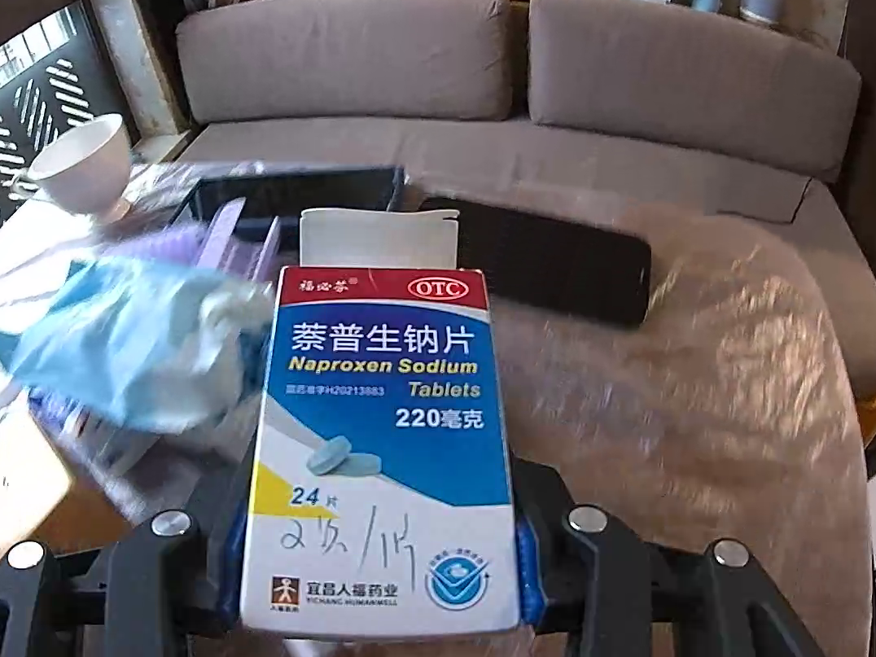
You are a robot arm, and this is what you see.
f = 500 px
[INFO] the Naproxen tablet carton measured width: 4.2 cm
